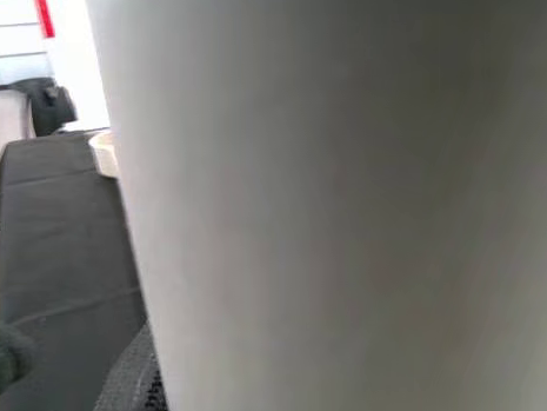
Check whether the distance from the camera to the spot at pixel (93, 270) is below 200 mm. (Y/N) N
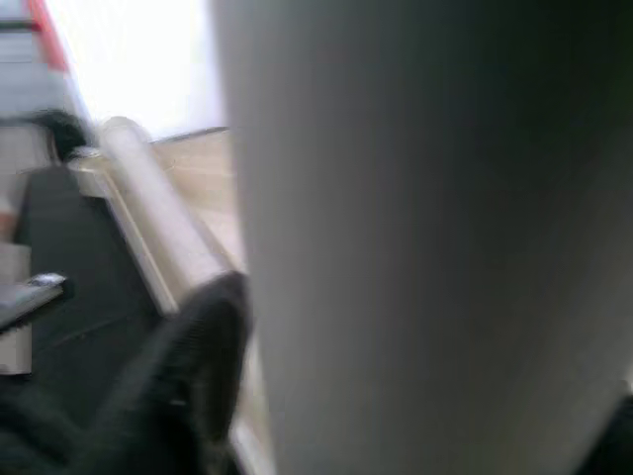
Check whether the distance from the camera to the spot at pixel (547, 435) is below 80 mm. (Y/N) Y
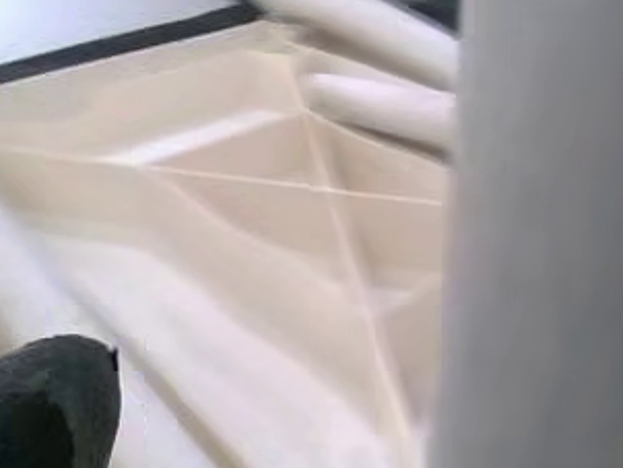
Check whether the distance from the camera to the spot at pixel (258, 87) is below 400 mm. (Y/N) N
